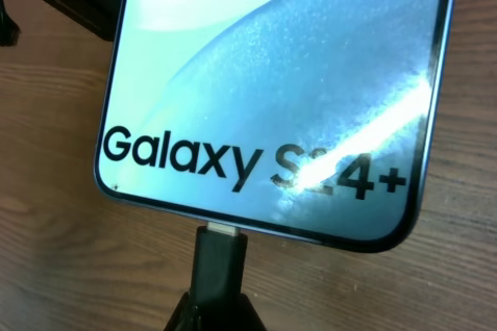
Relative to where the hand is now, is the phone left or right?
The side of the gripper that the phone is on is the right.

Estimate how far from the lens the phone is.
The phone is at a depth of 7.5 centimetres.

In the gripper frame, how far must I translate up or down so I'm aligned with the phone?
In the tool frame, the up-or-down offset from the tool line to the phone is 5.6 centimetres up.

